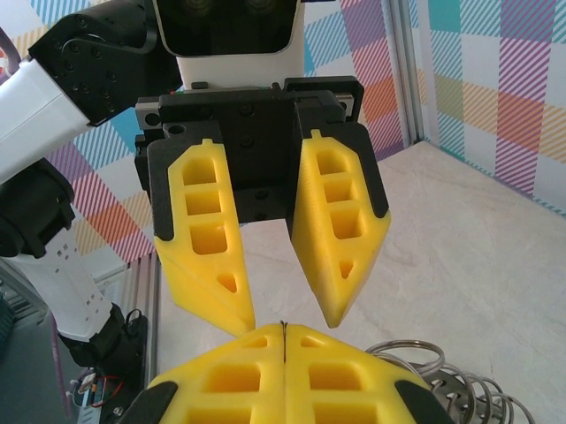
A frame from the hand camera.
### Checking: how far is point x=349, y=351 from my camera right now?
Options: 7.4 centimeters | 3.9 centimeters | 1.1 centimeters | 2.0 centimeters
7.4 centimeters

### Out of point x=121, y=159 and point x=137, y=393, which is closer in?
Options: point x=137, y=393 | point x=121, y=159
point x=137, y=393

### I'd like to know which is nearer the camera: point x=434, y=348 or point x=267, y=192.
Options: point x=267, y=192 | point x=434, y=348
point x=267, y=192

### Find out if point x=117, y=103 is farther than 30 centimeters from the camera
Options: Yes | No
No

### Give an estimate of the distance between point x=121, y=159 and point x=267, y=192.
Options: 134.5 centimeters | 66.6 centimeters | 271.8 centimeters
66.6 centimeters

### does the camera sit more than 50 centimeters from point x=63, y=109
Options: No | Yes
No

